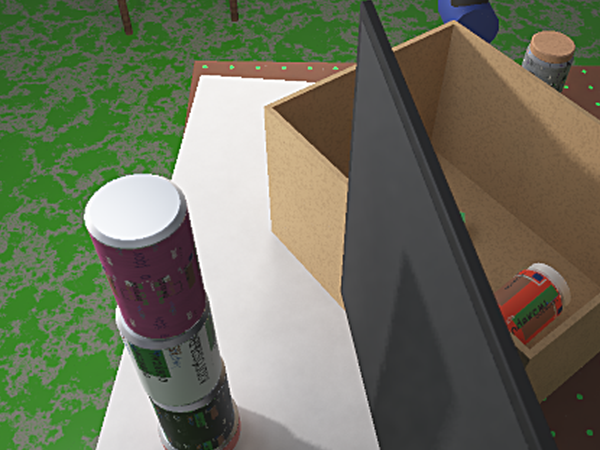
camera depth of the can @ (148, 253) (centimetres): 45
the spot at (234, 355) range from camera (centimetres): 81
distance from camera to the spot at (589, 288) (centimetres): 86
